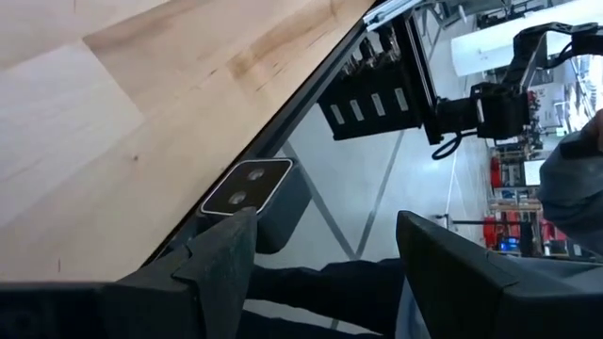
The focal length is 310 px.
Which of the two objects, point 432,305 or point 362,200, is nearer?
point 432,305

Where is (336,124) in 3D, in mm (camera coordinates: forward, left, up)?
(625, -68, 96)

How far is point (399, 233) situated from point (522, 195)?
608.4cm

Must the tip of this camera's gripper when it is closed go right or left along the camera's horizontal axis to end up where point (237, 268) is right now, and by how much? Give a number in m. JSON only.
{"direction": "left", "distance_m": 0.029}

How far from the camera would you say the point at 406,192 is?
2.953 metres

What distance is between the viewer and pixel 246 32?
219 millimetres

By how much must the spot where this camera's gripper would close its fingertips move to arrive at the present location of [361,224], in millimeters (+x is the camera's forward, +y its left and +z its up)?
(2045, -396, -353)

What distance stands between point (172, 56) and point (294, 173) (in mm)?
96

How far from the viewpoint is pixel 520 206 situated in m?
4.963

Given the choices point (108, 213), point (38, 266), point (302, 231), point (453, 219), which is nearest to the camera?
point (38, 266)

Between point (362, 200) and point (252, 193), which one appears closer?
point (252, 193)

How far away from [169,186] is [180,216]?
17mm

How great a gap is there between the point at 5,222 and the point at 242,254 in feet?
0.306

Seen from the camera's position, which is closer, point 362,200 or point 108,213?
point 108,213

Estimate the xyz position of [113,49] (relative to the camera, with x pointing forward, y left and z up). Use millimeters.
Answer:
(145, 92, 59)

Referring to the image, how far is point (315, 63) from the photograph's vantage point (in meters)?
0.291

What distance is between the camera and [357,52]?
0.548m

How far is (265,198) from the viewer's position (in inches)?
5.90

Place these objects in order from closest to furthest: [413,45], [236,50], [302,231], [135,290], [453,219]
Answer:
1. [135,290]
2. [236,50]
3. [413,45]
4. [302,231]
5. [453,219]

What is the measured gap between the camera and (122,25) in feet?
0.491

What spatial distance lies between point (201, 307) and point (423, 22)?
4621 mm

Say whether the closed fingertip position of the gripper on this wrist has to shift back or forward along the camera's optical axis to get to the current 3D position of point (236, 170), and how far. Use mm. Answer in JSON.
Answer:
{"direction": "forward", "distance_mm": 70}

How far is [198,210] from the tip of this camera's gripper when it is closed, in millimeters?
86

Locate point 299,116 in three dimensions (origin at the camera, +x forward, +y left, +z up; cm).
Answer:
(26.1, 0.4, 4.8)

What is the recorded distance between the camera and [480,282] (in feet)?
0.211

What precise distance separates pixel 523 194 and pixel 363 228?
427.7 cm

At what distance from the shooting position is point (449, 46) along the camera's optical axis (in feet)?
16.800
